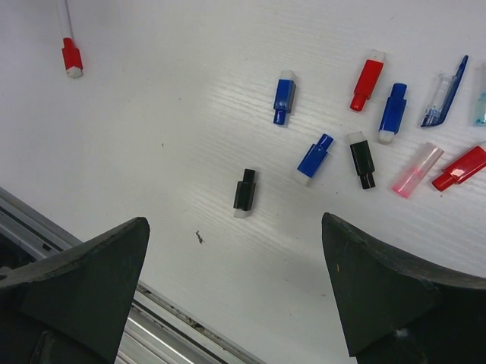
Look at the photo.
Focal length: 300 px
Would you say the pink cap at 427,155 is wider than 3 centimeters? (yes/no)
no
